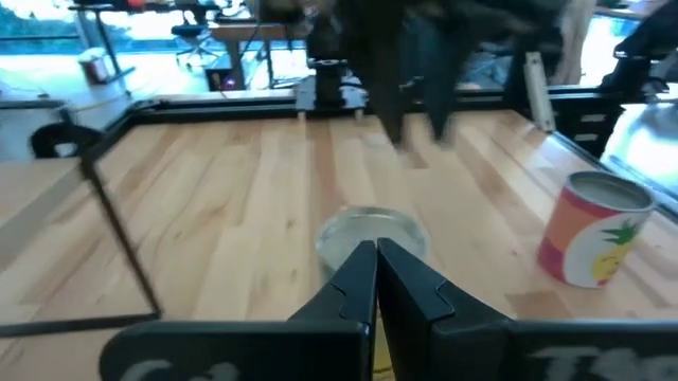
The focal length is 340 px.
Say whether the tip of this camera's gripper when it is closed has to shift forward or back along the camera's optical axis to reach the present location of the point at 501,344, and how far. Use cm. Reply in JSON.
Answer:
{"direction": "back", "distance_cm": 7.3}

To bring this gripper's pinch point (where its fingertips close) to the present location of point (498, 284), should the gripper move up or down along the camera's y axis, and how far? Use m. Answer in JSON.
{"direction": "down", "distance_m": 0.063}

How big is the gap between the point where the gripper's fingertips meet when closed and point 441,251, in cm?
25.4

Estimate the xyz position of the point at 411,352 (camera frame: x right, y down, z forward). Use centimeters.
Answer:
(1.4, 3.3, 7.0)

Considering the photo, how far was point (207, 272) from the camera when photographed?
32.2 centimetres

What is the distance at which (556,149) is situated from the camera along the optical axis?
0.532 m

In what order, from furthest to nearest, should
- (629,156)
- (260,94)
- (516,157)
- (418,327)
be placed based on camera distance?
(629,156)
(260,94)
(516,157)
(418,327)

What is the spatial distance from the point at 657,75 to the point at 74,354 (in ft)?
3.105

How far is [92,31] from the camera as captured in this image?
3.450 metres

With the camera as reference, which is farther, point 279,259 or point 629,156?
point 629,156

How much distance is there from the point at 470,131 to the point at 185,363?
616 mm

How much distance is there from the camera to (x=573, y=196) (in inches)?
10.87

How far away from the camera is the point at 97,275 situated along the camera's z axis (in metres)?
0.319

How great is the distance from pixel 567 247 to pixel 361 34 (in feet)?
0.828

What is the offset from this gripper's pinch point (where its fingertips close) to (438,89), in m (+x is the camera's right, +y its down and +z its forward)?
(0.048, -0.082, 0.098)

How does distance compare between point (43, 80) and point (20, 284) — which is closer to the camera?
point (20, 284)

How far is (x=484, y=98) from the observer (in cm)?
67.8

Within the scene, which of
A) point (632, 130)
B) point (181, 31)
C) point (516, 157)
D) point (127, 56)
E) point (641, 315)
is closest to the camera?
point (641, 315)

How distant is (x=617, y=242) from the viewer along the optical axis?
0.271 meters

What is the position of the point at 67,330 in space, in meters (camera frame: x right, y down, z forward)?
(-0.221, 0.110, 0.272)

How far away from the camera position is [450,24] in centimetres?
18.9

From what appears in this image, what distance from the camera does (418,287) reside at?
7.1cm

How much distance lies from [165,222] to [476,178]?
39.1 cm

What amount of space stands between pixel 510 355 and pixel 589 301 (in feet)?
1.074

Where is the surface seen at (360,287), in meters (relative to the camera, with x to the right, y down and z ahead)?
(0.004, 0.019, 0.071)

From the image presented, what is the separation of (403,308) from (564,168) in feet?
1.666

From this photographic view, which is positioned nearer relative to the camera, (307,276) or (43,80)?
(307,276)
